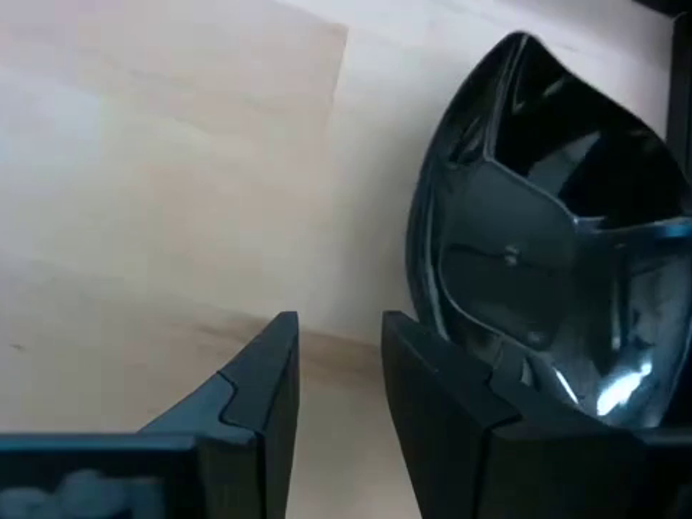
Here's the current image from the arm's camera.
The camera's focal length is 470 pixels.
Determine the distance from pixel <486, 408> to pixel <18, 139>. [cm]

12 cm.

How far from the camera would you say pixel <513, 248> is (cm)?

12 cm.

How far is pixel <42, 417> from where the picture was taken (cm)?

10 cm.

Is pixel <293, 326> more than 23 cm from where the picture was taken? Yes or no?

No.

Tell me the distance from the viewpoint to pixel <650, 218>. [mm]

126 mm.

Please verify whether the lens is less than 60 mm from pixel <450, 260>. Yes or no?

No.

